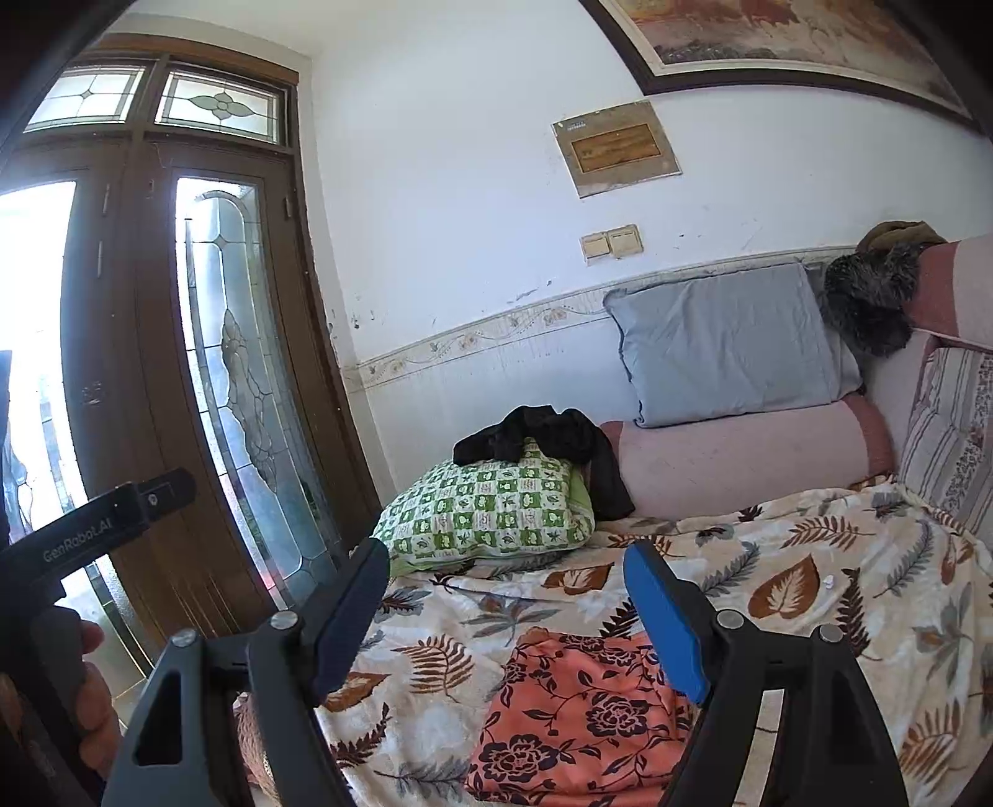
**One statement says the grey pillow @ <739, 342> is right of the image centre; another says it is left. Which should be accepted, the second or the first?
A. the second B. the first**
B

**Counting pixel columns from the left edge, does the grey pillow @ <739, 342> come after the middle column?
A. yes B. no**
A

